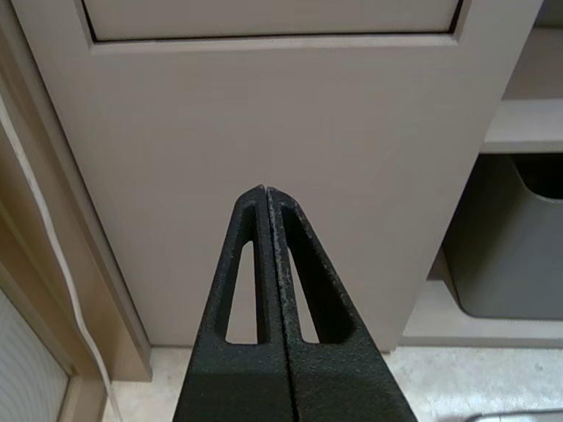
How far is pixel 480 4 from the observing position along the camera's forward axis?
37.9 centimetres

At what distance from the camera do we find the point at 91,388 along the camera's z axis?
2.301 feet

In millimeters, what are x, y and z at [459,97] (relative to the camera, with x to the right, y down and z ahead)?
(153, -100, 440)

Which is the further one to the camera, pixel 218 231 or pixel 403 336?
pixel 403 336

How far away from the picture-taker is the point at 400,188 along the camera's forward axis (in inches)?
20.69

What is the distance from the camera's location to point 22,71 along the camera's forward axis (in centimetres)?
37.6

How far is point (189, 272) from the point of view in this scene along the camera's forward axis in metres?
0.642

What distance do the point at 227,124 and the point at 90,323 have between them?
37.0 cm

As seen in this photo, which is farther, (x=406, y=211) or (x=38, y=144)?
(x=406, y=211)

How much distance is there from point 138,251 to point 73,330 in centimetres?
15.1

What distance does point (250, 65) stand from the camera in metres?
0.411

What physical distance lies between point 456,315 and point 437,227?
1.077ft

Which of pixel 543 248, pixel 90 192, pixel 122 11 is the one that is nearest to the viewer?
pixel 122 11

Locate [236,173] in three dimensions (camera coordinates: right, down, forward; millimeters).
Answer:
(-50, -40, 506)

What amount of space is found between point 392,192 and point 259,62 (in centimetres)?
21.1

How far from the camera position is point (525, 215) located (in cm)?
63.0

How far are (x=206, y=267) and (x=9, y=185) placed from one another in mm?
274

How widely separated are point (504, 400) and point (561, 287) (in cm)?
19.8

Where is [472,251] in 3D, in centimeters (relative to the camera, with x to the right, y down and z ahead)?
(29.1, 6.3, 77.7)

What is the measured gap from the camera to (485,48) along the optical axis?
0.406 m

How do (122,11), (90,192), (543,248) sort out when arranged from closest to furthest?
(122,11) < (90,192) < (543,248)

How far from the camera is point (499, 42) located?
0.403 meters

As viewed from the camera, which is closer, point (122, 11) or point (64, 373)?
point (122, 11)
